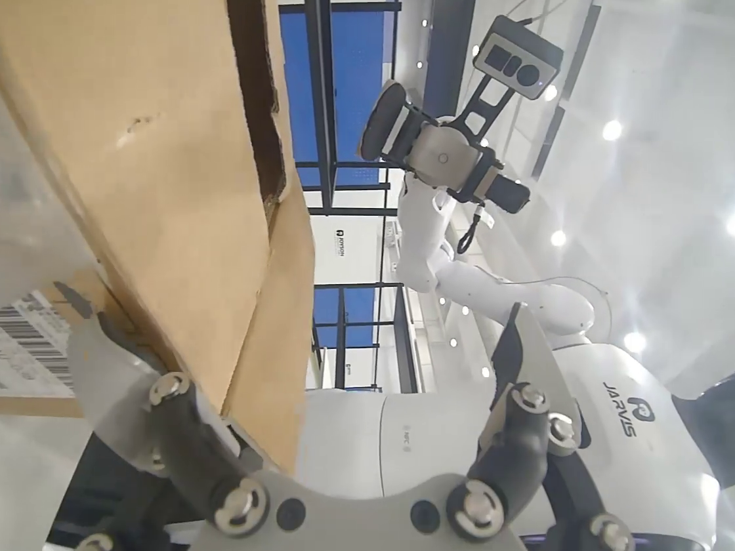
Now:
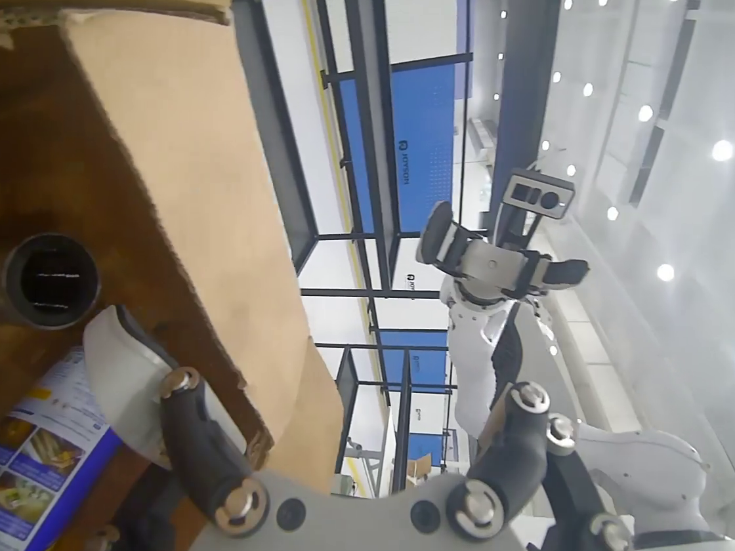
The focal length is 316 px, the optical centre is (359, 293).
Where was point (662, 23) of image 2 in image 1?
[572, 7]
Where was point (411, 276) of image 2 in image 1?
[340, 232]
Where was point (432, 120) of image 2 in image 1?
[363, 72]
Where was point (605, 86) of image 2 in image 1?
hidden
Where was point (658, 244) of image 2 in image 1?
[553, 214]
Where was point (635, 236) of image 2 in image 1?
[535, 205]
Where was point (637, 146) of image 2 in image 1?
[541, 123]
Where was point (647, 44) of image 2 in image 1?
[557, 26]
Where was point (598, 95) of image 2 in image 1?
hidden
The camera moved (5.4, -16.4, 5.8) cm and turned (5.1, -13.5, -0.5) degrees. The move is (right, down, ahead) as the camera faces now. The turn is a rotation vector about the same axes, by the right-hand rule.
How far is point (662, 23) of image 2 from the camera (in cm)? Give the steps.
Match in image 1: (572, 7)
Lens distortion: too large to triangulate
Estimated depth ≈ 298.7 cm
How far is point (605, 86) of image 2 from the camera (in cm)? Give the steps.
Match in image 1: hidden, so can't triangulate
Estimated depth ≈ 394.6 cm
